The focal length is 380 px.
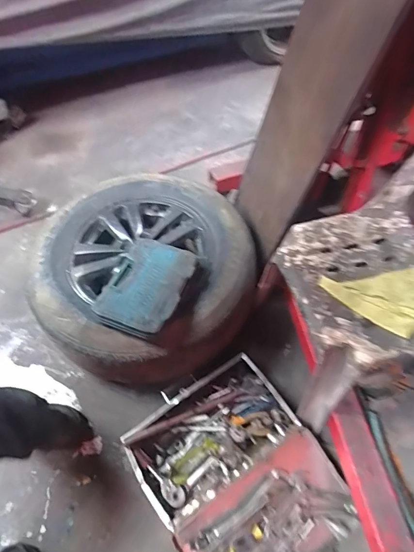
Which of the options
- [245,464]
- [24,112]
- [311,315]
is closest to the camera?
[311,315]

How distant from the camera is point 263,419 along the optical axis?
1.02 metres

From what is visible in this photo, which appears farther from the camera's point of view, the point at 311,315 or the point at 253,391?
the point at 253,391

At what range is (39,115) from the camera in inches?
75.79

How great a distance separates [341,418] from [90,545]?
0.70 metres

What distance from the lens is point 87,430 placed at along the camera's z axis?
1082 mm

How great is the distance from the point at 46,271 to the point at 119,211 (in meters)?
0.30

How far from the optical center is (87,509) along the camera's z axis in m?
0.98

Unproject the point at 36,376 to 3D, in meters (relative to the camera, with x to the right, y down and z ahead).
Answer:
(-0.522, 0.307, 1.159)

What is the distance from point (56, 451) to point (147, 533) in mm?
325

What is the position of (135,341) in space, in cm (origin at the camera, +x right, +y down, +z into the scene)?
(-18.2, 16.7, 96.2)

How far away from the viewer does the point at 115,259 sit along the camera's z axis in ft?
3.71

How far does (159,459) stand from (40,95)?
1892mm

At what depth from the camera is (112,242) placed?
3.969ft

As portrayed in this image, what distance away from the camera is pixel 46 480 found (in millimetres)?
1008

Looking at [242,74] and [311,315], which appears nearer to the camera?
[311,315]

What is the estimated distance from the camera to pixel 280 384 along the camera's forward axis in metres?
1.16

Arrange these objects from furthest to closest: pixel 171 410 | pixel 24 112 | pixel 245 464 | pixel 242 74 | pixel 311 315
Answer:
pixel 242 74, pixel 24 112, pixel 171 410, pixel 245 464, pixel 311 315

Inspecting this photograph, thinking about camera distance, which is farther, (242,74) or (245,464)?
(242,74)

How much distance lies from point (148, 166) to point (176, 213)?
0.61 meters

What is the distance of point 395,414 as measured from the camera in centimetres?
94.2

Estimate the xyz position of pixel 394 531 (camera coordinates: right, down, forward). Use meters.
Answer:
(0.390, 0.531, 0.785)

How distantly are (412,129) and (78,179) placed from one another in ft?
4.29
